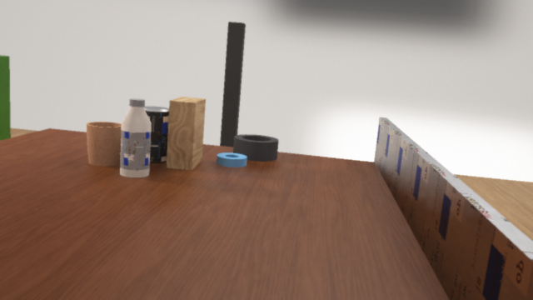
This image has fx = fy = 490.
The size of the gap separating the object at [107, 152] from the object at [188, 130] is 5.8 centimetres.
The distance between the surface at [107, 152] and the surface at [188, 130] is 17.6 centimetres.
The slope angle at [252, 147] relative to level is 90°.
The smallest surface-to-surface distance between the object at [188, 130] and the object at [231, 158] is 3.6 centimetres.
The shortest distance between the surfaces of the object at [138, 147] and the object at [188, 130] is 5.8 centimetres.
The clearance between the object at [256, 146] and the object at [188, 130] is 10.3 centimetres.
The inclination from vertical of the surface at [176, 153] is 0°.
